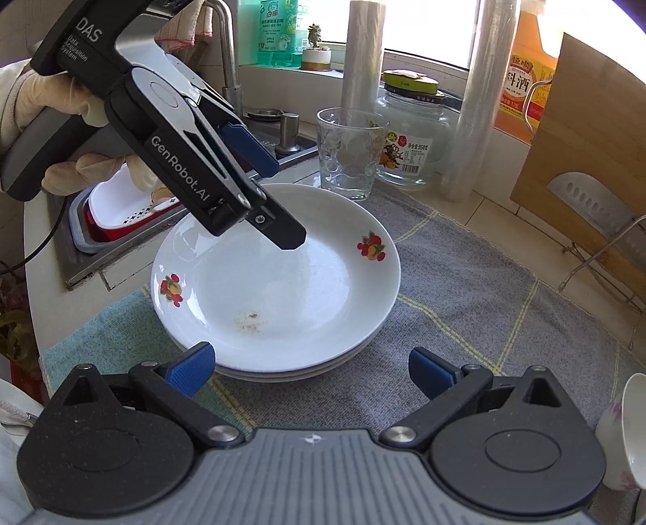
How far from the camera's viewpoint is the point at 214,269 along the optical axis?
233mm

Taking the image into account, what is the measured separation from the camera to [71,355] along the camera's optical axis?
183mm

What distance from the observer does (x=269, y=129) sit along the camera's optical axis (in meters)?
0.511

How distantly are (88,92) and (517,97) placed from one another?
1.468 feet

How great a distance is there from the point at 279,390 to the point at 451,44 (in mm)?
625

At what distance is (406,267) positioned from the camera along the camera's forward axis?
27.5cm

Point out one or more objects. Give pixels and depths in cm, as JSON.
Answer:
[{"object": "orange plastic bottle", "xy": [524, 81], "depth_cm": 25.5}]

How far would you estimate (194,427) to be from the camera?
57 millimetres

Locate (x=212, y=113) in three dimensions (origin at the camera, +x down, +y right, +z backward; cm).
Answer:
(-11.1, -6.9, -17.5)

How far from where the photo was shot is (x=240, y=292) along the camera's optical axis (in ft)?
0.738

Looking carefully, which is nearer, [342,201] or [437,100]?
[342,201]

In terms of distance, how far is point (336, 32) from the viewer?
525 mm

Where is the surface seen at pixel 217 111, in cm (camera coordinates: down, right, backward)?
(-11.4, -6.6, -17.8)

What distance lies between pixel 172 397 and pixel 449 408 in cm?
7.1

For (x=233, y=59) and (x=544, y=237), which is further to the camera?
(x=233, y=59)

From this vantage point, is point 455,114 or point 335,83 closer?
point 455,114

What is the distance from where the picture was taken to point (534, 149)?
0.248 m

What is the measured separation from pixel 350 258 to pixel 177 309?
0.140 metres
